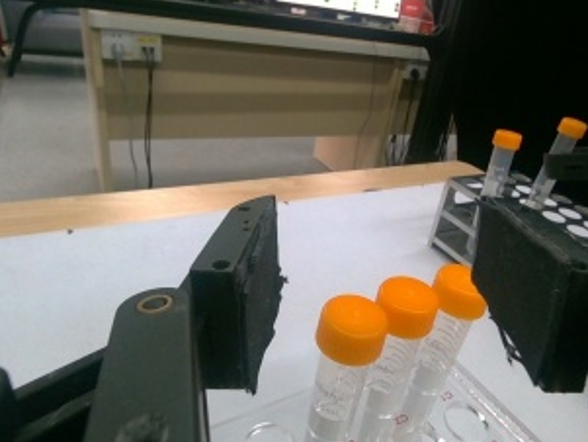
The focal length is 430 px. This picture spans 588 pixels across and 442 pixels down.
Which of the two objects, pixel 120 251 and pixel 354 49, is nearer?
pixel 120 251

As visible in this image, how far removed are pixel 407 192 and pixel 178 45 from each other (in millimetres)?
1168

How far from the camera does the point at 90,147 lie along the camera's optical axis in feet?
7.499

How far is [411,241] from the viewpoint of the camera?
1.359ft

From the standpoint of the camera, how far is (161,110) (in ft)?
4.907

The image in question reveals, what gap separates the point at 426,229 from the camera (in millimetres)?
440

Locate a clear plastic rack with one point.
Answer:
(467, 429)

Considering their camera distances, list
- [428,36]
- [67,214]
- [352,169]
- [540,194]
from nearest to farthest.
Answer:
[540,194] → [67,214] → [428,36] → [352,169]

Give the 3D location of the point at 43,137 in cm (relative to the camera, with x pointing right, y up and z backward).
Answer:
(-129.5, 43.3, -233.4)

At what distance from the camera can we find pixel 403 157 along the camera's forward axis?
73.79 inches

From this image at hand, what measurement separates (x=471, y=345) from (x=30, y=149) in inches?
94.20

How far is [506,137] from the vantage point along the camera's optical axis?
0.325m

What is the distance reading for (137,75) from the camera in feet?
4.637

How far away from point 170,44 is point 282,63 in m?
0.387

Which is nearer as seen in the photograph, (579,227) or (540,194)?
(579,227)

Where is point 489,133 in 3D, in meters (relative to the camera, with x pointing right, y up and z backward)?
(0.661, 0.294, -1.375)

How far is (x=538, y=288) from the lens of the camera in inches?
2.97

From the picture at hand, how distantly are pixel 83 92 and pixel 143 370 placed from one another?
355.9 cm
